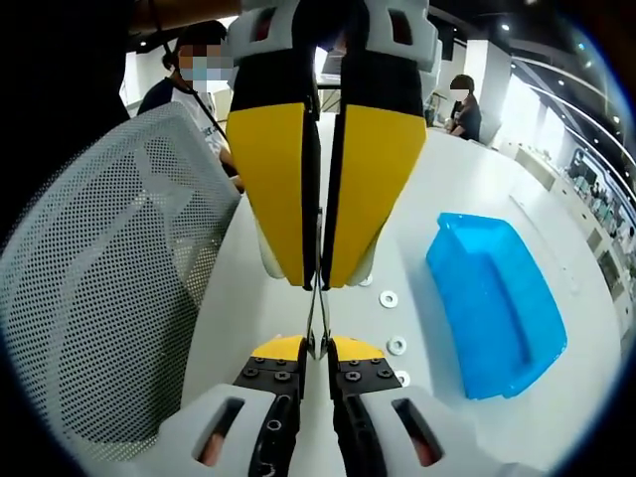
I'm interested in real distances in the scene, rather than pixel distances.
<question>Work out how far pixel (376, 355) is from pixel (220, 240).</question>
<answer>~21.4 cm</answer>
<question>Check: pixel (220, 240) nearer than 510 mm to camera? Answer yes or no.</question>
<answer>Yes</answer>
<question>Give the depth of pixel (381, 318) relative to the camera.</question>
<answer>~15.5 cm</answer>
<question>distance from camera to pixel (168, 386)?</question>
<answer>~11.0 cm</answer>
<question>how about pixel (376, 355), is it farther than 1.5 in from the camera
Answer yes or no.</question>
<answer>Yes</answer>
